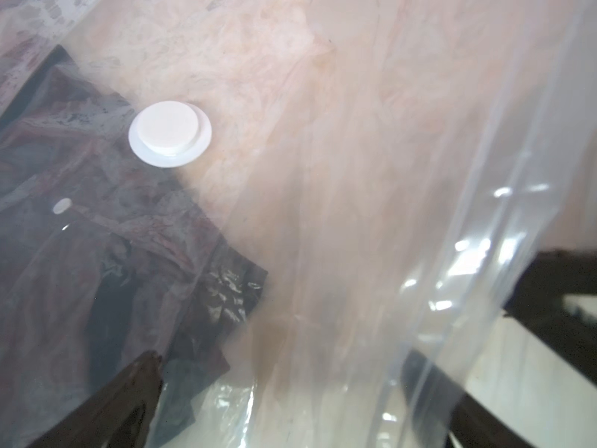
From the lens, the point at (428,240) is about 166 millimetres away.
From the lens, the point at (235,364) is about 150 millimetres away.
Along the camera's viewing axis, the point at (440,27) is 213 millimetres out.
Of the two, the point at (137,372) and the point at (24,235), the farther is the point at (24,235).
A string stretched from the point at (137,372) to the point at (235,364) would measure 82 millimetres.
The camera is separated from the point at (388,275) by 161 millimetres.
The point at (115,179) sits 156 millimetres from the camera.
